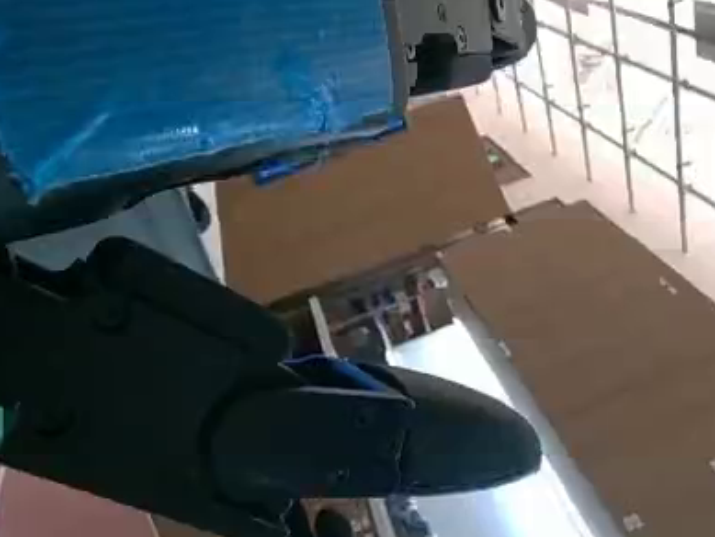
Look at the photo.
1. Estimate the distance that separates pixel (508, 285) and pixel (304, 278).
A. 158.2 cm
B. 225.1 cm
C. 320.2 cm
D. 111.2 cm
D
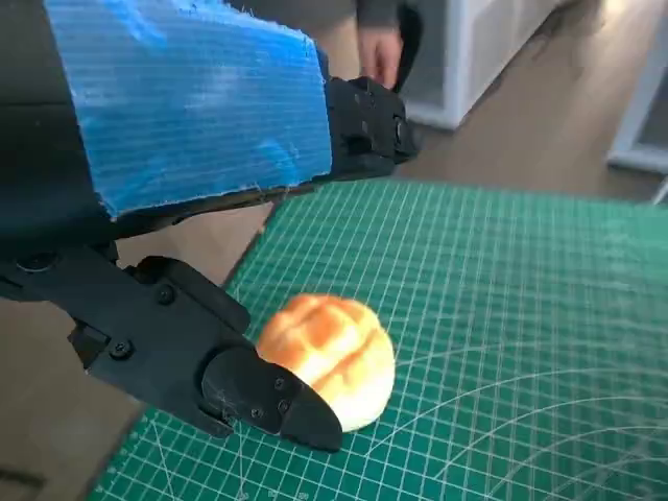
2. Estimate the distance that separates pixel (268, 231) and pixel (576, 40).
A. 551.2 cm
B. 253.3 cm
B
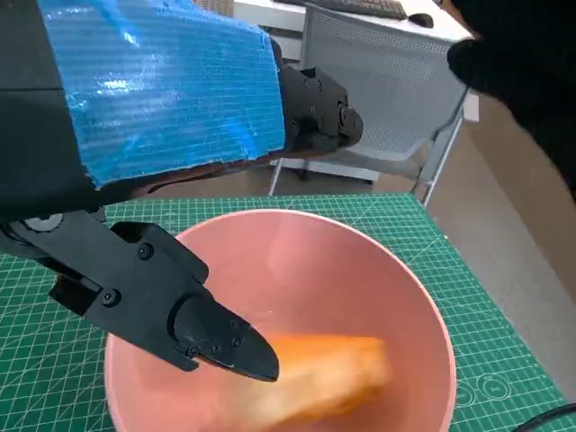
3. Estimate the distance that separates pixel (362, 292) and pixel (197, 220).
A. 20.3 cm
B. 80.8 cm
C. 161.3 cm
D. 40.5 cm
A
